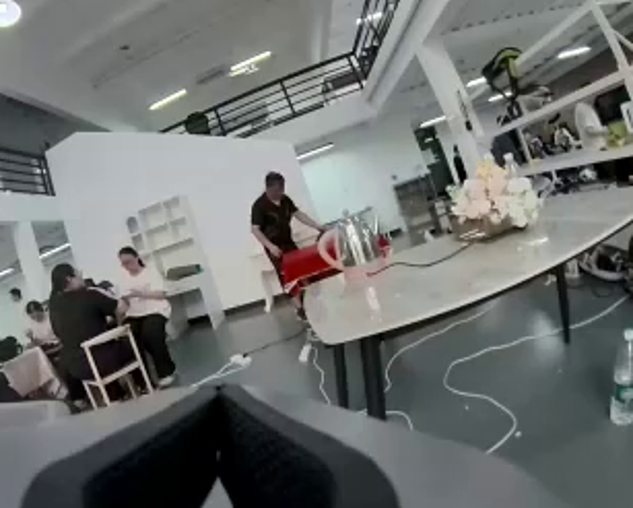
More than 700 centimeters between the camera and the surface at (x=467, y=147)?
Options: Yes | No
No
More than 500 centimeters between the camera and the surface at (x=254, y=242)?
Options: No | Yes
No
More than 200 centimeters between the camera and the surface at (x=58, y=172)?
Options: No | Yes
Yes
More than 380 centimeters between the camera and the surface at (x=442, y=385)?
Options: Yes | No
No
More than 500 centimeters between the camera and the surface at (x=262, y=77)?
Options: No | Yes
Yes
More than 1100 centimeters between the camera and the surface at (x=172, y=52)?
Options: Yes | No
No
